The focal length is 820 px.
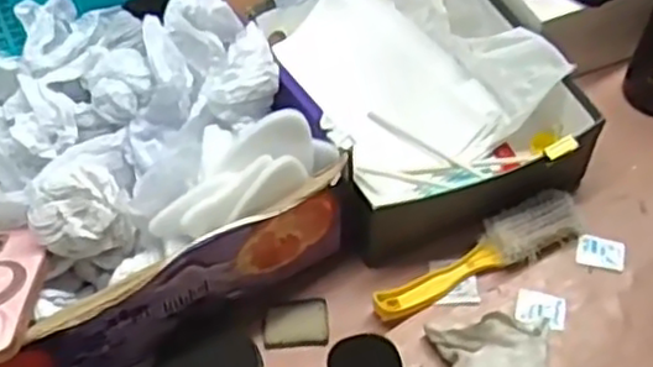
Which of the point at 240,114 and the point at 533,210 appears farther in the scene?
the point at 533,210

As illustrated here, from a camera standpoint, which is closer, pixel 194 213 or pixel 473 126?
pixel 194 213

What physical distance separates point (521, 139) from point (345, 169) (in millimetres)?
245

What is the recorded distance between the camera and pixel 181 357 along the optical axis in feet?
2.276

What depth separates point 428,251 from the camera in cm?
79.6

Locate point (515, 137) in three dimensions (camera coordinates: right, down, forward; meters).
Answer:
(0.198, -0.048, 0.860)

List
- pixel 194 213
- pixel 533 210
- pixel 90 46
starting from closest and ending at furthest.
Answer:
pixel 194 213, pixel 90 46, pixel 533 210

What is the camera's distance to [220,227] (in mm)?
658

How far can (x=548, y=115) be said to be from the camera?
0.837 meters

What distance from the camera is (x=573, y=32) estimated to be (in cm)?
96.2

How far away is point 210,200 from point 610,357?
0.387m

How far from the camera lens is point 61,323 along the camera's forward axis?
1.993 ft

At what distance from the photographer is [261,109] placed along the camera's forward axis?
29.16 inches

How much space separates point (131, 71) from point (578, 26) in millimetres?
537

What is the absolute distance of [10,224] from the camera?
693 mm

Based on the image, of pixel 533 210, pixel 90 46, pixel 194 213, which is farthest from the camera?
pixel 533 210

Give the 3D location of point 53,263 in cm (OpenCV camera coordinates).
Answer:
(-22.1, 6.5, 67.3)

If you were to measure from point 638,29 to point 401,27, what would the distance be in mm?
258

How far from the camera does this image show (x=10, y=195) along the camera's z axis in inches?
26.25

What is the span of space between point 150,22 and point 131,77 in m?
0.054

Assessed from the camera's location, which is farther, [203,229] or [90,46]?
[90,46]

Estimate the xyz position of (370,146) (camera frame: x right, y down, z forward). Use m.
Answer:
(0.047, -0.039, 0.876)

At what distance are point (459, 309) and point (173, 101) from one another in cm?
32.4
